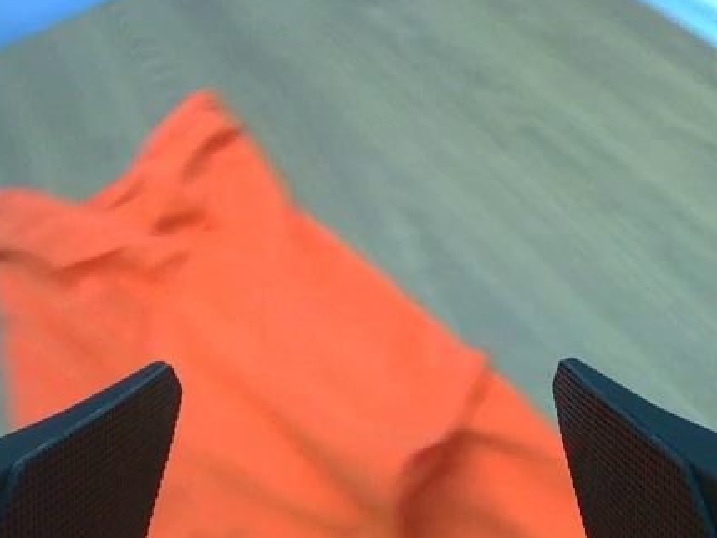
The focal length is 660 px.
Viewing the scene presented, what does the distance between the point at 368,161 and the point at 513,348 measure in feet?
0.515

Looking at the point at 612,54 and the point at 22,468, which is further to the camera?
the point at 612,54

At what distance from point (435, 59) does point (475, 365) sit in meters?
0.242

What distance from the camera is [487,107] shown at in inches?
16.63

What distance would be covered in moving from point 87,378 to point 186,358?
0.054 m

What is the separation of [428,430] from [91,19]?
0.471 meters

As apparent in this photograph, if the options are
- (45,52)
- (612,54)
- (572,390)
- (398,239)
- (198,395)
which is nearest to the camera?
(572,390)

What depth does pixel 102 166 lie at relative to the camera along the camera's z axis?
45.6cm

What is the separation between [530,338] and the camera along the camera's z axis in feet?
1.056

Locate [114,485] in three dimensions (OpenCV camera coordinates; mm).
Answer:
(-43, 38, 117)

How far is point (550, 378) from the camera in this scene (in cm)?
30.8

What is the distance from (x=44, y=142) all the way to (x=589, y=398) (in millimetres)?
463

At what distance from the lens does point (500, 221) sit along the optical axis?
36.7 centimetres

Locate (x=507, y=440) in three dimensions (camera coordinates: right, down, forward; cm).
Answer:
(6.5, 7.5, 28.5)

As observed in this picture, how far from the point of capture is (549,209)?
366mm

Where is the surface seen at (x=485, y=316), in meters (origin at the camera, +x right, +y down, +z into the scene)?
(0.065, 0.024, 0.334)

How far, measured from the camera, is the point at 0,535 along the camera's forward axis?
0.276 feet

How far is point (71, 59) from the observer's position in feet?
1.773

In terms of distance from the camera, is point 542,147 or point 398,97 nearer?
point 542,147

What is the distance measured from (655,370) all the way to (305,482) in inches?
6.69

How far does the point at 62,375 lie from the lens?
35.3 cm

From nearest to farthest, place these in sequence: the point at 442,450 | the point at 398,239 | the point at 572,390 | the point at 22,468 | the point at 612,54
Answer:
the point at 22,468, the point at 572,390, the point at 442,450, the point at 398,239, the point at 612,54
